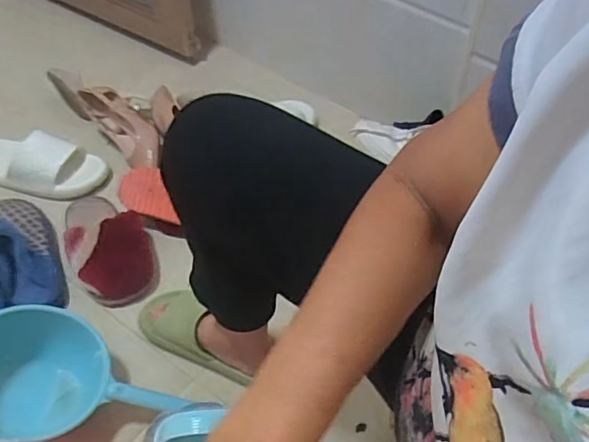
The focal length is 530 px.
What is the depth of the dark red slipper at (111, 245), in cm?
89.3
